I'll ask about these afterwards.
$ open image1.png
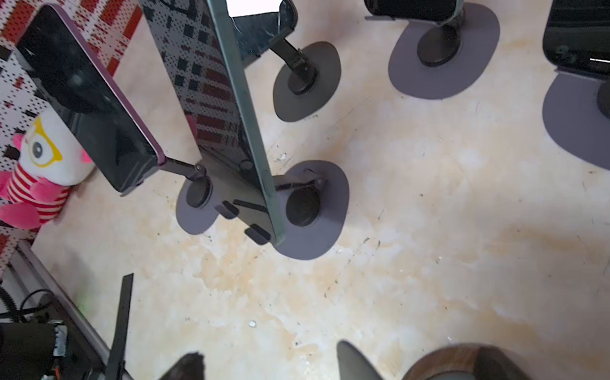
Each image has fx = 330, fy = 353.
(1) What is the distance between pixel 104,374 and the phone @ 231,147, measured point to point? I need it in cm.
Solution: 33.7 cm
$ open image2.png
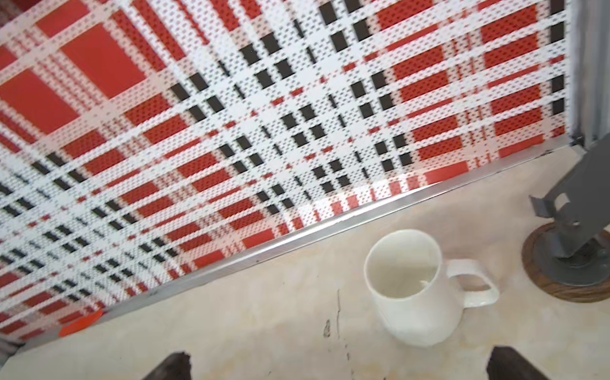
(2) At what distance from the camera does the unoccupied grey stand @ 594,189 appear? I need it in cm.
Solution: 25.6 cm
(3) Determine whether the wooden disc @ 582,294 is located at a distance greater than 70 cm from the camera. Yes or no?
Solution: No
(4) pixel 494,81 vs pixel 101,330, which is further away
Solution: Pixel 101,330
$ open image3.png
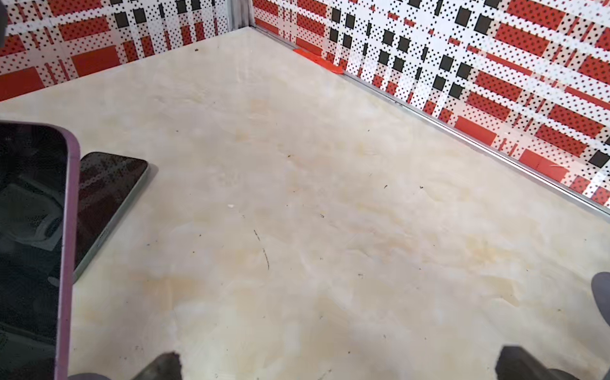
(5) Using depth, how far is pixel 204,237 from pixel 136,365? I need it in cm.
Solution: 11.5 cm
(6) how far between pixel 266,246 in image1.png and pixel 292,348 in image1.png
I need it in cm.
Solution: 8.4 cm
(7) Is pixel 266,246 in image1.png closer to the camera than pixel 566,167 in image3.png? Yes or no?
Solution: Yes
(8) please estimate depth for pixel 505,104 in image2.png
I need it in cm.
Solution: 43.9 cm
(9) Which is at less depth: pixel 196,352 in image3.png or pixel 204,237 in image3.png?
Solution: Pixel 196,352 in image3.png
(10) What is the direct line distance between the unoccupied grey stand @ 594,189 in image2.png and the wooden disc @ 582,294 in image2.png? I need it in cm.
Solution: 10.3 cm
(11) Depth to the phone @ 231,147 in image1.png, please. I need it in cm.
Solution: 18.4 cm
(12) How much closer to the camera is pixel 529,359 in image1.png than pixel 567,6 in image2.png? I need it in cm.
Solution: 20.0 cm
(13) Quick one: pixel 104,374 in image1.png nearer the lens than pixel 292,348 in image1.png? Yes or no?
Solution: No
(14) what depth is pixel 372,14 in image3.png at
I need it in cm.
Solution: 55.0 cm
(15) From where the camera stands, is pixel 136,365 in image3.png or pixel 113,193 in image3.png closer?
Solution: Pixel 136,365 in image3.png
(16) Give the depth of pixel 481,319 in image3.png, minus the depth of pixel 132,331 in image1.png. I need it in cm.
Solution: -8.0 cm
